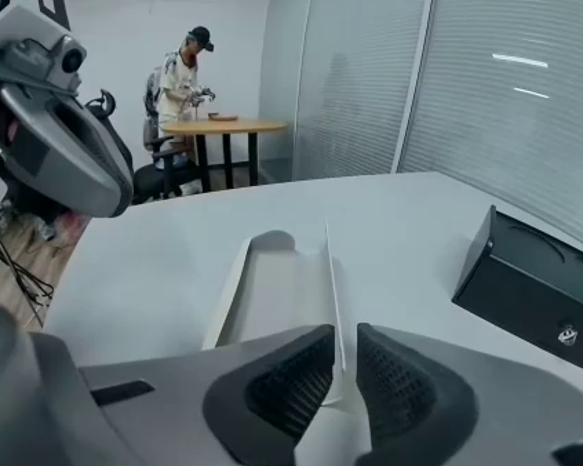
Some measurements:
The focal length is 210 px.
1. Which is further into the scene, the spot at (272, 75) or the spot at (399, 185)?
The spot at (272, 75)
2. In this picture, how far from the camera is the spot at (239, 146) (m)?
2.71 m
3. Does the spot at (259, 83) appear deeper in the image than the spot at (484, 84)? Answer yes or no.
Yes
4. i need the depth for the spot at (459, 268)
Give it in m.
0.23 m
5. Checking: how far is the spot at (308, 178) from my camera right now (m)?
1.70 m
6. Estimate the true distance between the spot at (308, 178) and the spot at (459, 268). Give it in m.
1.56 m
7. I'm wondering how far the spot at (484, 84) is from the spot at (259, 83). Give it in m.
2.53 m
